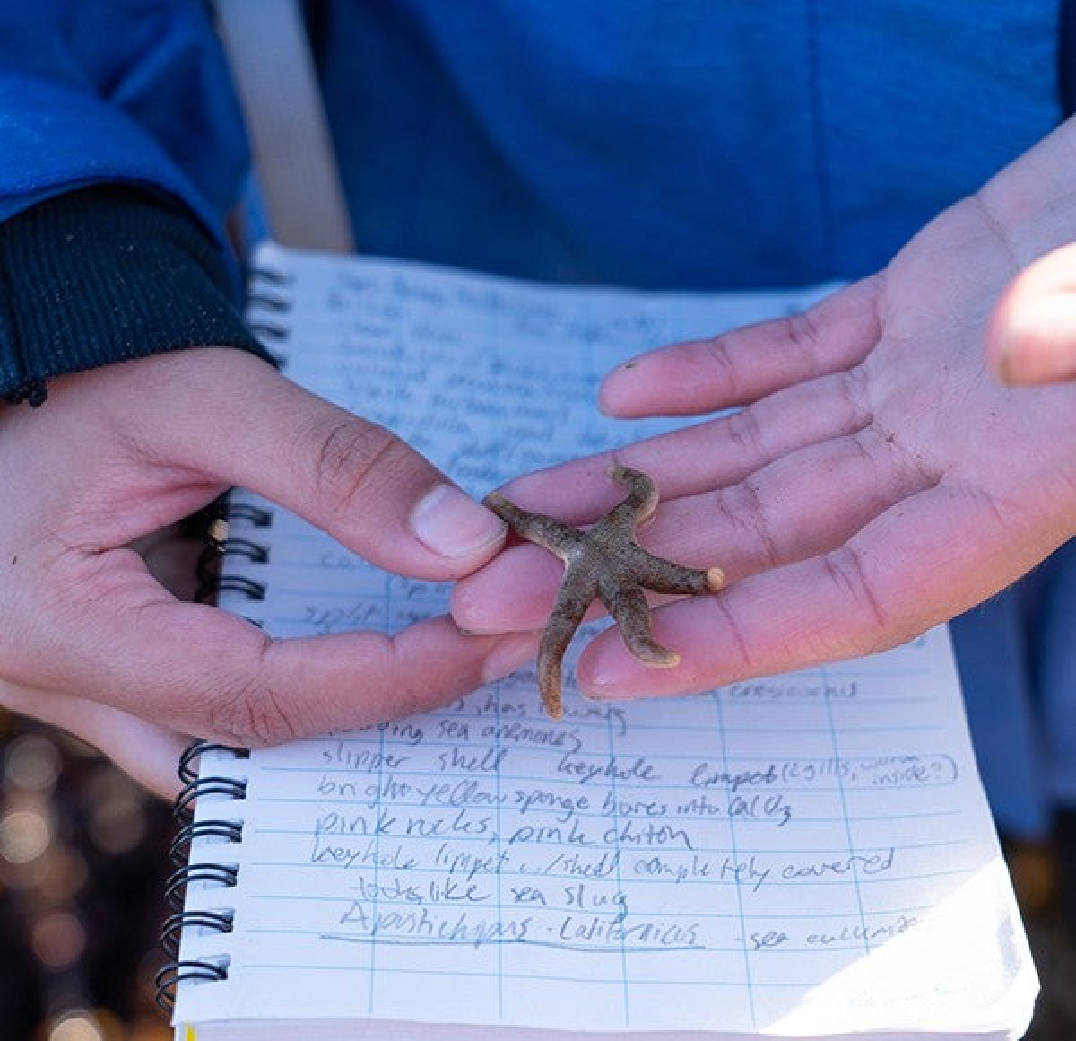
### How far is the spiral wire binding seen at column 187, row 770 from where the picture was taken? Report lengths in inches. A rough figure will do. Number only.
14

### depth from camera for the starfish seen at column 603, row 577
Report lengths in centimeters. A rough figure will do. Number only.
35

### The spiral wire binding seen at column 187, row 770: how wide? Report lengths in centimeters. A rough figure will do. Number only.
1

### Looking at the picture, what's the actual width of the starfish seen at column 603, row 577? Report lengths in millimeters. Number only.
46

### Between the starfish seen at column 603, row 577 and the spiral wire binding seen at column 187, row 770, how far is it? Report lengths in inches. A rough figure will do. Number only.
3

